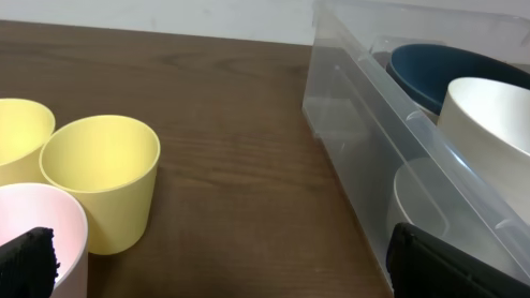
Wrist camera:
How far must I translate sideways so my jaws align with the dark blue bowl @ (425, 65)? (in meters)
Right: 0.247 meters.

Say how far the tool tip is from the yellow cup @ (101, 152). (in meters)
About 0.200 meters.

Quick check: fingertips to the dark blue bowl, along the approach axis, how far? (in meters)
About 0.324 meters.

